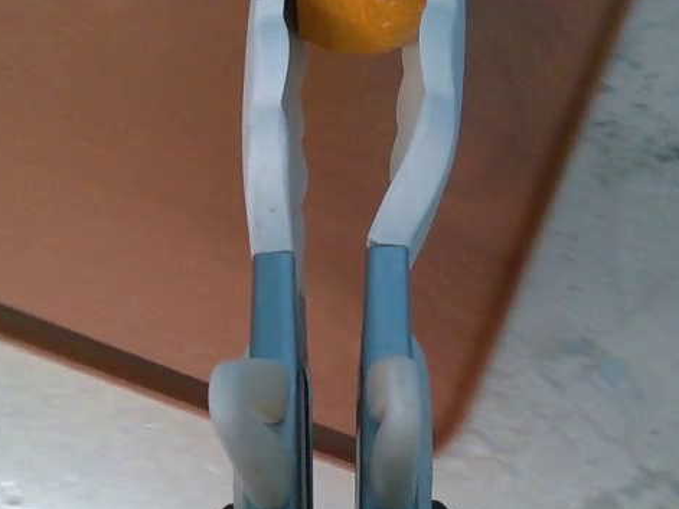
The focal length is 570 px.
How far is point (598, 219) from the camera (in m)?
0.228
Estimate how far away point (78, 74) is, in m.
0.194
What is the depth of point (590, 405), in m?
0.232
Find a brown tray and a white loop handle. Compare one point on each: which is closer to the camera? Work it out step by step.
Brown tray: at (54, 140), depth ≈ 19.5 cm
White loop handle: at (248, 388), depth ≈ 7.6 cm
Compare the depths: 7.6 < 19.5
Closer: white loop handle
